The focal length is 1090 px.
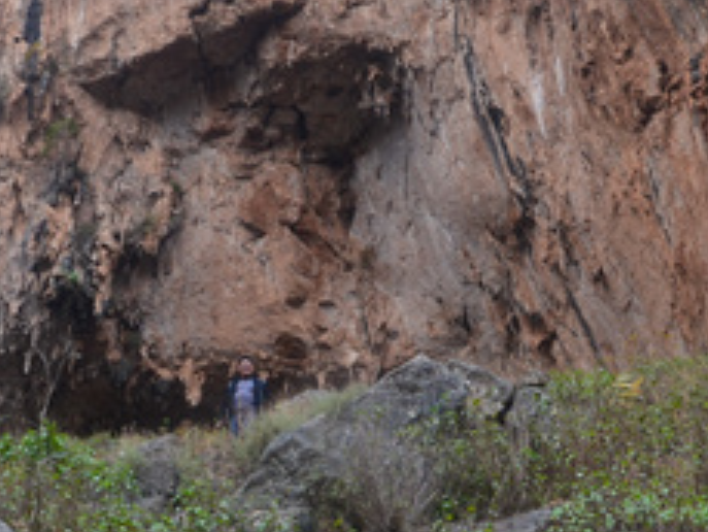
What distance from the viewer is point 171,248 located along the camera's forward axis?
17.2m

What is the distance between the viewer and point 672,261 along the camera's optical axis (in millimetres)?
14223

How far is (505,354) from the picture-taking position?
1512 cm

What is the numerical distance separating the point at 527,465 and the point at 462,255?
326 inches

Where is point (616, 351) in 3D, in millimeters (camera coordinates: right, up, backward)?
(3191, -1086, -14109)

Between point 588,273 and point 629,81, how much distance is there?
8.74ft

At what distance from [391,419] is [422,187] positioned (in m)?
8.02

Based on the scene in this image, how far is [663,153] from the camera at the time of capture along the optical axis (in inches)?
580

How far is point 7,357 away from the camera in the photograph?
1763 centimetres

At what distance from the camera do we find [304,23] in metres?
17.0

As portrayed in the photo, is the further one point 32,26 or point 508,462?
point 32,26

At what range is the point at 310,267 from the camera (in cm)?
1710

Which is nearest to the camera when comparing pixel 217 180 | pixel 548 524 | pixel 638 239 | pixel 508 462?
pixel 548 524

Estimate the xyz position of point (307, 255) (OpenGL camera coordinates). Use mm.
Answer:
(-760, 157, -17174)

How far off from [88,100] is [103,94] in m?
0.29

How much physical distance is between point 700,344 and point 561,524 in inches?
331

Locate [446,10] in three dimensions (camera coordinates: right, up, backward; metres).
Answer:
(1.24, 3.60, -16.27)

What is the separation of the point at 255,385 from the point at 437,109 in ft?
16.6

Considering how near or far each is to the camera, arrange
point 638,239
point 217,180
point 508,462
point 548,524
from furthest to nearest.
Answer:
point 217,180
point 638,239
point 508,462
point 548,524

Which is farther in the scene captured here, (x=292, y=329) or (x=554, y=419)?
(x=292, y=329)

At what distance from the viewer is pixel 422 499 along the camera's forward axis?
7150 millimetres

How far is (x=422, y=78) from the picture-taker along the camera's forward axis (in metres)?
16.2
